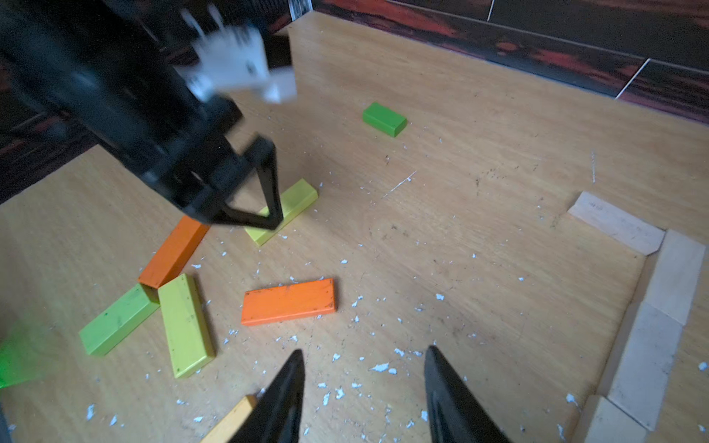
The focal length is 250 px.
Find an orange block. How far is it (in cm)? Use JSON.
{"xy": [288, 302], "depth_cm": 23.9}
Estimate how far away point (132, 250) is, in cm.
29.5
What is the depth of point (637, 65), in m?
0.350
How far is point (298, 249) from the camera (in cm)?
28.0
